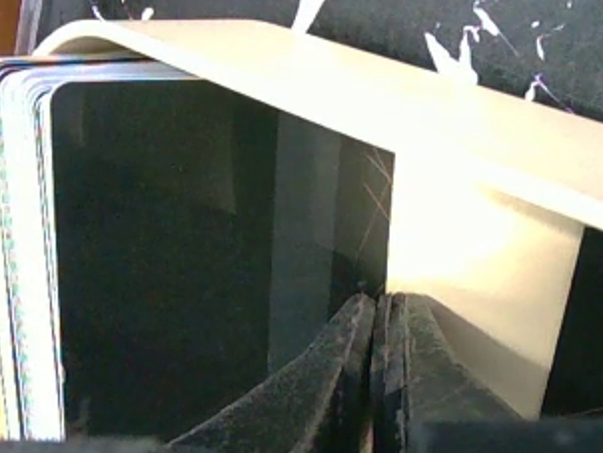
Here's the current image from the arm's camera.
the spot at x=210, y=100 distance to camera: 0.131 m.
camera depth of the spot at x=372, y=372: 0.107 m.
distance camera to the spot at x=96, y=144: 0.126 m.
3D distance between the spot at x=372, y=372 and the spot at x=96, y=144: 0.055 m.
